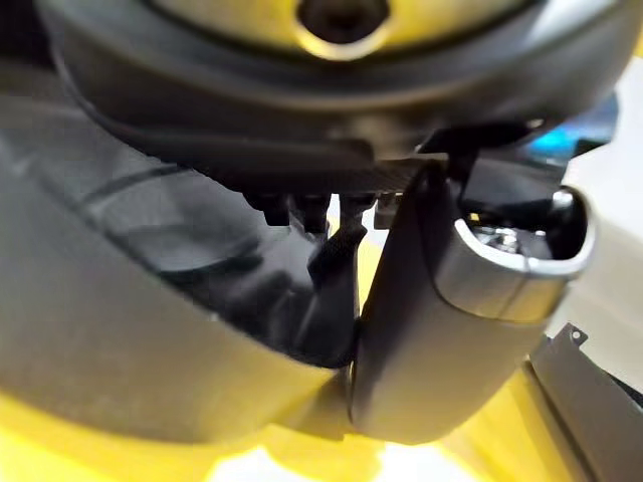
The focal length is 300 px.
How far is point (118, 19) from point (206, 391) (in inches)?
3.09

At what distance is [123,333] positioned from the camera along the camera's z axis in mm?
72

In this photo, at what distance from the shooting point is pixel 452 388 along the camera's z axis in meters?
0.072

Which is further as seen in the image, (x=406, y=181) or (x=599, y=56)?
(x=406, y=181)

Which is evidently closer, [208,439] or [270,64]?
[270,64]

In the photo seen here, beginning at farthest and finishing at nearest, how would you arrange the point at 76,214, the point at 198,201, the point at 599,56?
the point at 198,201 → the point at 76,214 → the point at 599,56

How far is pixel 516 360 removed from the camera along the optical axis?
65 millimetres

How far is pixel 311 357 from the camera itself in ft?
0.307

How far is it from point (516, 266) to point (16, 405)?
116 mm

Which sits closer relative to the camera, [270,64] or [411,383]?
[270,64]

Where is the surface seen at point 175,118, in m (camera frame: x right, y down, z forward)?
(-0.028, -0.024, 0.053)

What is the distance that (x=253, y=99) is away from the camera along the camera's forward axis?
0.048 meters

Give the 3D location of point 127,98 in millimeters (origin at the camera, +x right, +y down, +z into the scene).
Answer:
(-35, -26, 51)

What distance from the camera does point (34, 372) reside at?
0.236 feet

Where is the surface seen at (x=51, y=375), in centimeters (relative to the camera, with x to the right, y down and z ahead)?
(-6.9, 2.9, 7.3)

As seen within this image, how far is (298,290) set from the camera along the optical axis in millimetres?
131

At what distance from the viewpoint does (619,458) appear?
0.434 ft

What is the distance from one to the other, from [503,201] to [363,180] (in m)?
0.030

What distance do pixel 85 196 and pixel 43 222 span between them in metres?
0.092

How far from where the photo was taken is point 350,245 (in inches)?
4.70

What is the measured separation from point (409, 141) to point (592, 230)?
0.121 feet

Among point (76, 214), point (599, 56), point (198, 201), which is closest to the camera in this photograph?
point (599, 56)
